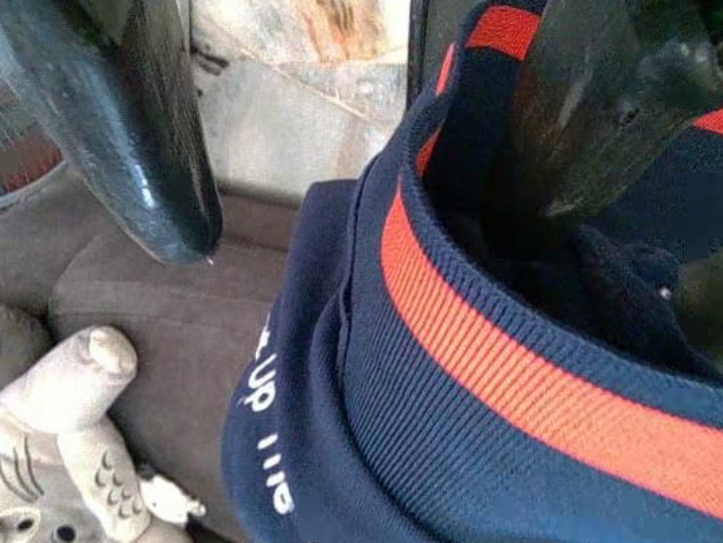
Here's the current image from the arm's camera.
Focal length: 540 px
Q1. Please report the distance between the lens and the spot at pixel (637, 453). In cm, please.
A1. 6.5 centimeters.

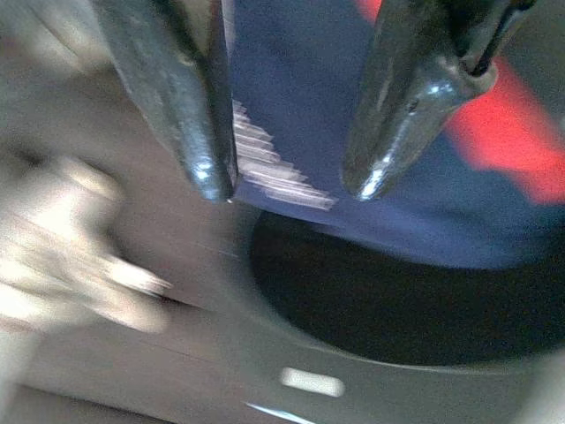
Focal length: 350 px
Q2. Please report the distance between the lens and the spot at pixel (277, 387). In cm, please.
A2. 38.0 centimeters.

